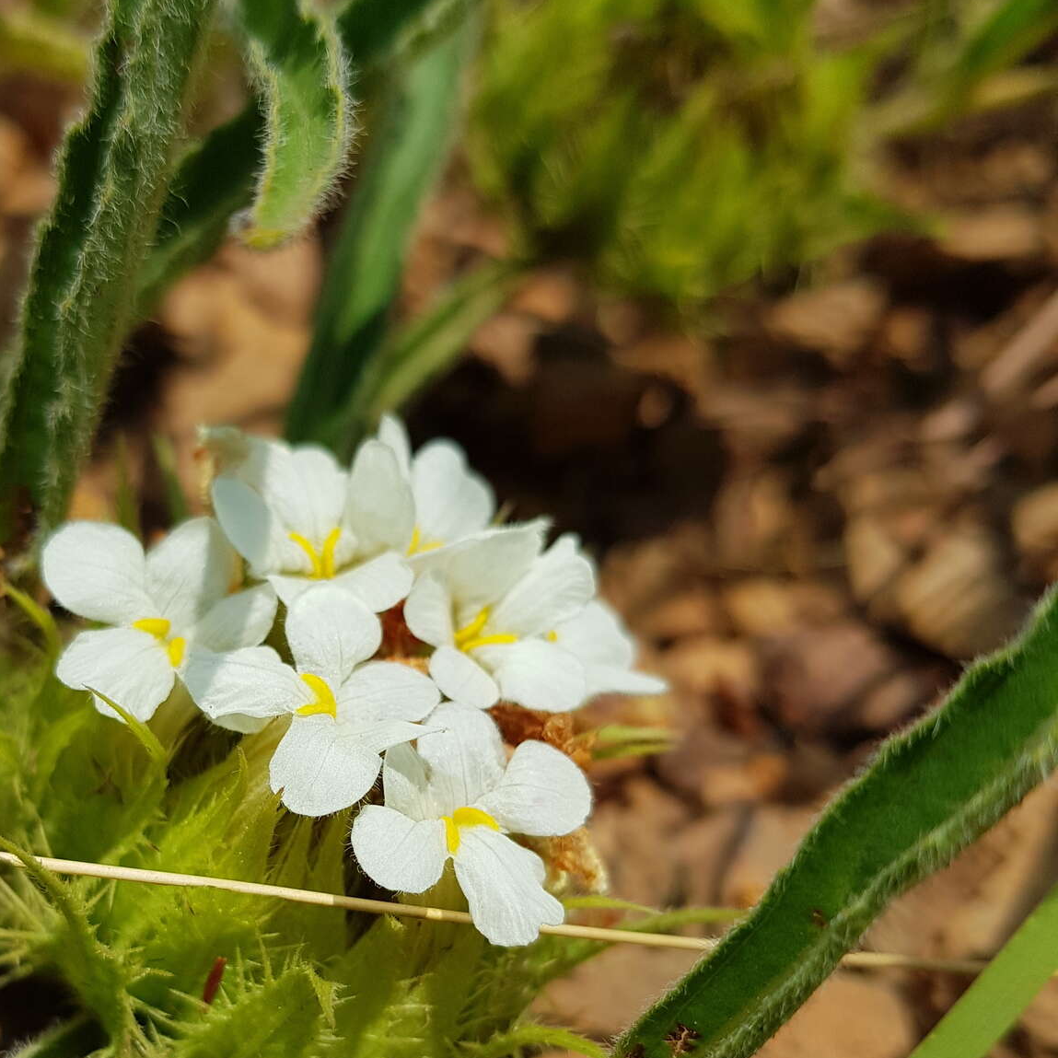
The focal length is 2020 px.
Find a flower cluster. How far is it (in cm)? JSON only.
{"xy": [365, 650], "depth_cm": 16.2}
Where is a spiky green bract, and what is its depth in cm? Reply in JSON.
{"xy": [225, 963], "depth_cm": 16.1}
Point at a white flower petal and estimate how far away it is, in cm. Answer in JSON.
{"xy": [242, 684], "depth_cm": 15.9}
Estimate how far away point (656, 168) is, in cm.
23.6
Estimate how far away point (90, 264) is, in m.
0.164
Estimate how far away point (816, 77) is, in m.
0.238
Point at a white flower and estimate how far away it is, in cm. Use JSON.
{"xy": [521, 624], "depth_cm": 17.5}
